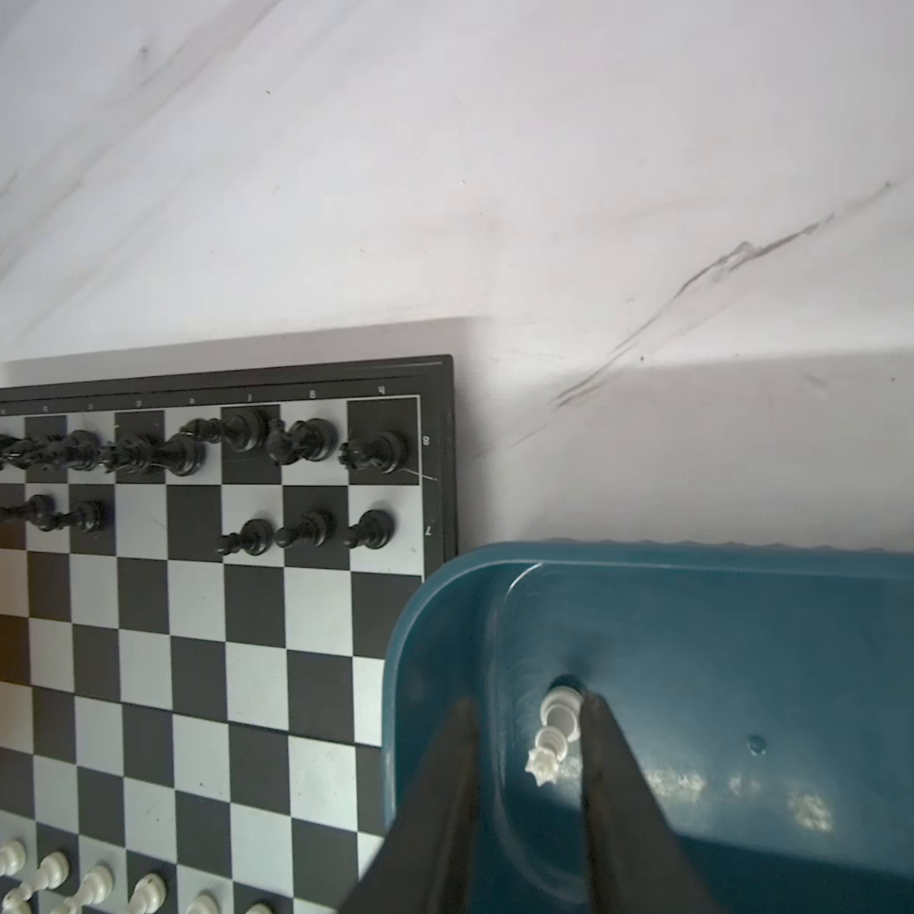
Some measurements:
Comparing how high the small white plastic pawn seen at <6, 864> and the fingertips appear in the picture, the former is lower.
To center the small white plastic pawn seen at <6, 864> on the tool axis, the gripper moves 28.6 cm left and 24.3 cm down.
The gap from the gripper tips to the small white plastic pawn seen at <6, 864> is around 38.7 cm.
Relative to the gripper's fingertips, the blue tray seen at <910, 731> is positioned 13.8 cm right, 8.1 cm down and 5.3 cm forward.
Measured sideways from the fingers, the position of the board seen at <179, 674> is 16.9 cm left.
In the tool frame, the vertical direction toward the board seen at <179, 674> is down.
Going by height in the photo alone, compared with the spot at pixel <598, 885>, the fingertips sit higher.
